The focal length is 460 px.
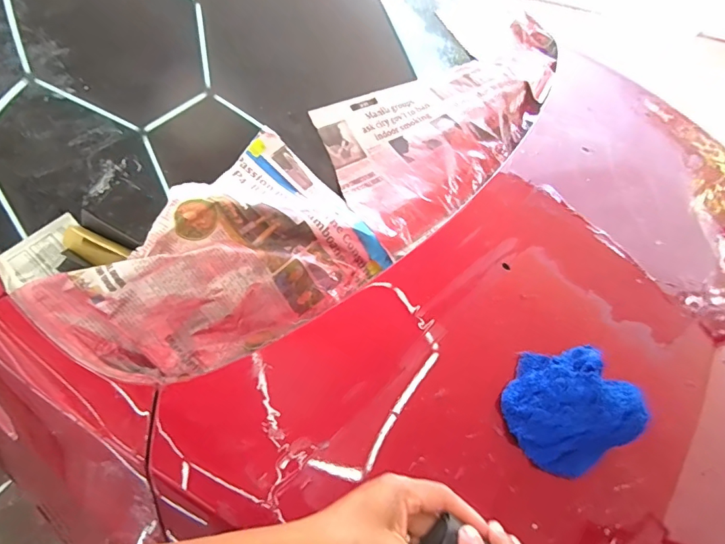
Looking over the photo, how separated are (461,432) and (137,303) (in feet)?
1.284

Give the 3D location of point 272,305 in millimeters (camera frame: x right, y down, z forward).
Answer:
(-109, 41, 550)

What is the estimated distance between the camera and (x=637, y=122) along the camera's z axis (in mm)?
1138

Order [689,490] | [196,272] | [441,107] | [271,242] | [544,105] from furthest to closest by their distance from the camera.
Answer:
1. [689,490]
2. [544,105]
3. [441,107]
4. [271,242]
5. [196,272]

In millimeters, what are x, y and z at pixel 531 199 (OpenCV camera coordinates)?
(282, -121, 793)

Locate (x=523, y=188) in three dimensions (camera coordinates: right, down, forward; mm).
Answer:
(273, -143, 805)

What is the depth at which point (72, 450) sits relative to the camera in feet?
1.519

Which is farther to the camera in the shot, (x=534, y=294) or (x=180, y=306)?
(x=534, y=294)

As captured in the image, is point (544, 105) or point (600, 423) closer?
point (600, 423)

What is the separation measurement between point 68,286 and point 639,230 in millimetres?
878

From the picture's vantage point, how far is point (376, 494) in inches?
13.83

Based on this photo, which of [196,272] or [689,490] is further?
[689,490]

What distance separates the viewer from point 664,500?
3.828 feet

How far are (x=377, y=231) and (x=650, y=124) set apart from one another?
0.867 meters

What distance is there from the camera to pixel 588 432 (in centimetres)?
52.7

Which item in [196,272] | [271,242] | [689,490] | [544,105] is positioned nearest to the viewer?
[196,272]

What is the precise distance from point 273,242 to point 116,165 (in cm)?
21.2

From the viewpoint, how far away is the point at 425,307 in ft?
1.991

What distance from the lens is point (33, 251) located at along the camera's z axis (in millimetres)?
483

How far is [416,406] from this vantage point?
0.534 metres

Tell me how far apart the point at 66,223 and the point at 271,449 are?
0.339 m

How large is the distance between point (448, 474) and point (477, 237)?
1.129 ft

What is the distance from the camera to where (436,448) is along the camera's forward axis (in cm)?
51.5
